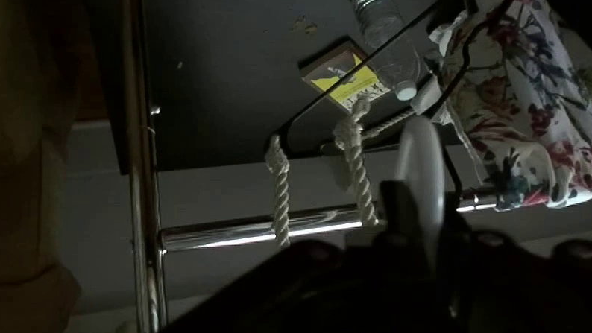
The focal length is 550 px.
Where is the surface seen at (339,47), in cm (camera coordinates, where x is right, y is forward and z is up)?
(6.8, 84.6, 18.6)

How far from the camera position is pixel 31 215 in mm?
928

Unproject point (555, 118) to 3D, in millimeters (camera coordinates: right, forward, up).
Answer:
(263, 548, 48)

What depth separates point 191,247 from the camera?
464 mm

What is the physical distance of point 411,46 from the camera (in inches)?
31.01

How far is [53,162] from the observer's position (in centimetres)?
100.9

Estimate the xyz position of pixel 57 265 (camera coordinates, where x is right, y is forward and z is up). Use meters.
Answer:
(-0.418, 0.978, -0.174)

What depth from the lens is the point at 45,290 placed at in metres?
0.948

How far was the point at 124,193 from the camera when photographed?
4.762 ft

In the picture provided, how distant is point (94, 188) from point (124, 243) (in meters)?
0.180

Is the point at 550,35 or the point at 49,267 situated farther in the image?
the point at 49,267

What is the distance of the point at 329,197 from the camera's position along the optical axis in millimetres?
1585

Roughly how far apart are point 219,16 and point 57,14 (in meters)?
0.529

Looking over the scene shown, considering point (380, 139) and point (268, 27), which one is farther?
point (380, 139)

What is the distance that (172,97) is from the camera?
0.899m

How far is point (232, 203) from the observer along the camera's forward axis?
4.949 feet

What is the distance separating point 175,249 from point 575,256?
381 millimetres

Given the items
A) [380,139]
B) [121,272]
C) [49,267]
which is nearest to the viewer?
[49,267]

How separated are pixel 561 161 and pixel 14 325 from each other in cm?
91.3

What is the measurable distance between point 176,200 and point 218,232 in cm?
104.7

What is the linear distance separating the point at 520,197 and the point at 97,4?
0.557 m

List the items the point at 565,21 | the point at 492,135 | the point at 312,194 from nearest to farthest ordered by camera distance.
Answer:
the point at 492,135, the point at 565,21, the point at 312,194

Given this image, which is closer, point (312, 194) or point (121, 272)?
point (121, 272)
